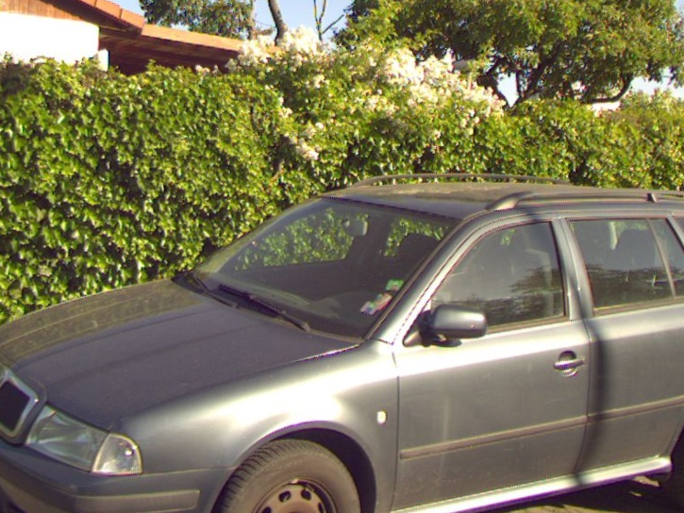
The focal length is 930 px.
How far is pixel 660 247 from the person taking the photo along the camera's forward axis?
4.84 meters

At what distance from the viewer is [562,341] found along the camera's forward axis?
4.02 metres

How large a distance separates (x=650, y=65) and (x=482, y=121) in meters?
5.65

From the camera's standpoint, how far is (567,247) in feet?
13.8

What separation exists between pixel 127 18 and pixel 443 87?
5.06 metres

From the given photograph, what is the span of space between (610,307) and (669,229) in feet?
2.41

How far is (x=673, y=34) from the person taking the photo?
43.9ft

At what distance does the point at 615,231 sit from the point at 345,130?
10.7 feet

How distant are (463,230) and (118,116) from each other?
11.0ft

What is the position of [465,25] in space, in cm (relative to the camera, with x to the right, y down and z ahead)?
(156, -287, 1226)

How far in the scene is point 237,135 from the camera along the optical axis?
702cm

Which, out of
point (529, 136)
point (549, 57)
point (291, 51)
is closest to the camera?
point (291, 51)

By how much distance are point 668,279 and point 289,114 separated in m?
3.58

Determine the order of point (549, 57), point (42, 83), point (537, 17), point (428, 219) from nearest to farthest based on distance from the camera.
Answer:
point (428, 219) < point (42, 83) < point (537, 17) < point (549, 57)

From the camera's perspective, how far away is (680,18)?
44.5ft

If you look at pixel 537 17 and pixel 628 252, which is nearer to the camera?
pixel 628 252

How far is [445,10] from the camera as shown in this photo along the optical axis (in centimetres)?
1232

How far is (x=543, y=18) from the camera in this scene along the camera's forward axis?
12006 millimetres

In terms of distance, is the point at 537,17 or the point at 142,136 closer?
the point at 142,136

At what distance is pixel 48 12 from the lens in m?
10.3

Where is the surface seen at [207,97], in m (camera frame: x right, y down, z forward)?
(-1.02, -1.16, 6.91)

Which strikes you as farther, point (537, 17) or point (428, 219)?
point (537, 17)

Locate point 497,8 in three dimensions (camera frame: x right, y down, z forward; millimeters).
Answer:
(1846, -2903, 11555)
